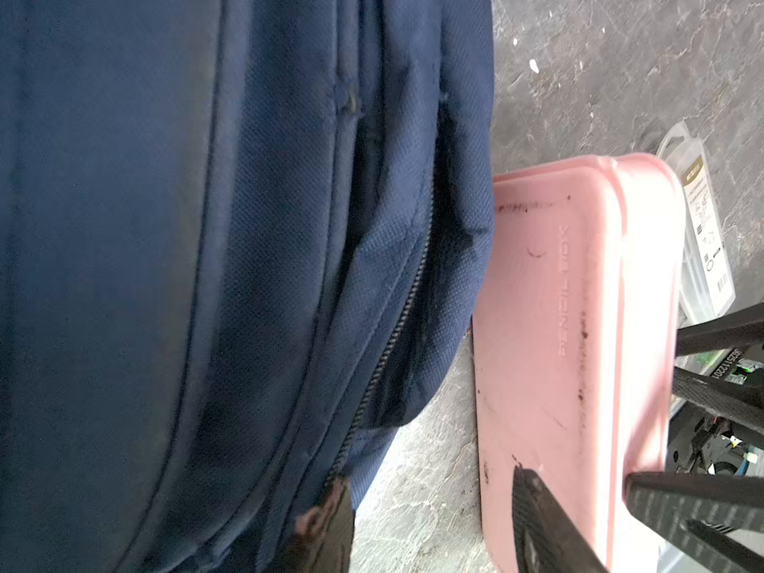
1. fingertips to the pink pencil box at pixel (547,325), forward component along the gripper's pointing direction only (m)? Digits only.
0.040
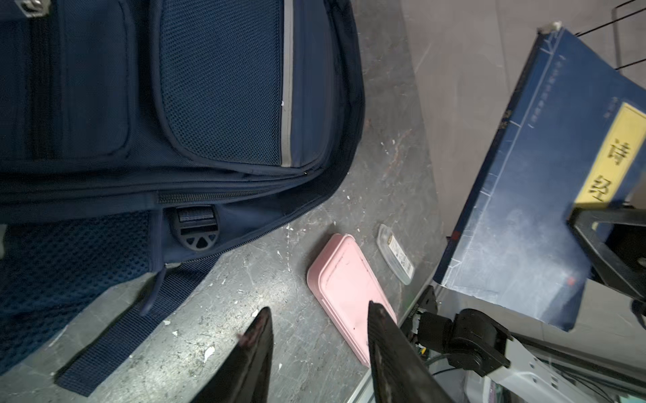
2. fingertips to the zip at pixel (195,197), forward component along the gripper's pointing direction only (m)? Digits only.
0.092
